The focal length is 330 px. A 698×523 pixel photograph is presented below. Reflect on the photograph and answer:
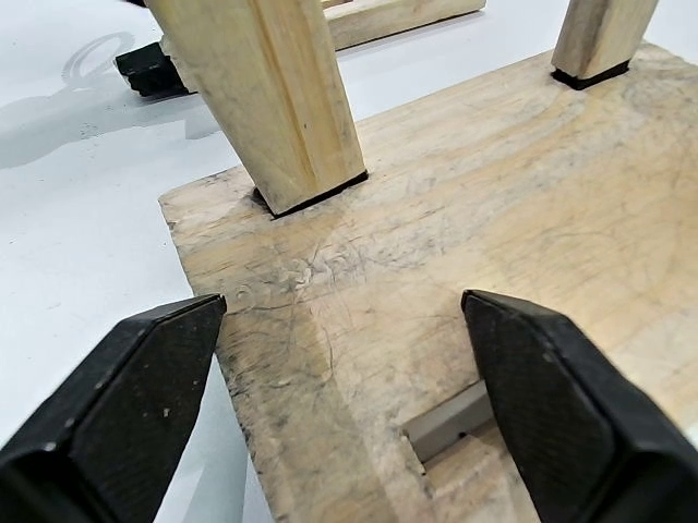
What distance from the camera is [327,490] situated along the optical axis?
0.256 feet

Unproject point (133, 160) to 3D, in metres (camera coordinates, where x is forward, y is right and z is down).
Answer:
(0.199, -0.126, -0.073)

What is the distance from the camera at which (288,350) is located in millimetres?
98

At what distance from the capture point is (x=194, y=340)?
8.3cm

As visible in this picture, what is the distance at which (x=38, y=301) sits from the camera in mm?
148

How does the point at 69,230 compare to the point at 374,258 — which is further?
the point at 69,230

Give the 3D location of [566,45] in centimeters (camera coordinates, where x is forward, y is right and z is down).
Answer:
(15.1, 10.1, -10.9)

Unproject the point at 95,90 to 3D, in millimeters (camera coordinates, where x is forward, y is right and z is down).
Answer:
(241, -182, -140)

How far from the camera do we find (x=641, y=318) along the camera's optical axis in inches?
3.78

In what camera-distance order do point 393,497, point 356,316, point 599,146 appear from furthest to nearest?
point 599,146 → point 356,316 → point 393,497

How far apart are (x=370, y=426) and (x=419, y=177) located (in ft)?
0.311

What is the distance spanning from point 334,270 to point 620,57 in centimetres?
16.5

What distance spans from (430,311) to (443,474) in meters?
0.043

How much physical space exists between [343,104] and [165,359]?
0.095 metres

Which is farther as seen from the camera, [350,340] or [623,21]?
[623,21]

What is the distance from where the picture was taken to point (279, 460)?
8.3 centimetres

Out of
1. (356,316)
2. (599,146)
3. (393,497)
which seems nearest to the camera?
(393,497)

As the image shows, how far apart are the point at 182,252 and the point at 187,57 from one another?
61mm

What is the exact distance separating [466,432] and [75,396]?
0.083 meters

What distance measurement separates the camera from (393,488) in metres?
0.078

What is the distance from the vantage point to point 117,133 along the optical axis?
0.214 meters

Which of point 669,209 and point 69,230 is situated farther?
point 69,230

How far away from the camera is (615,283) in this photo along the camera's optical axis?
0.102 meters
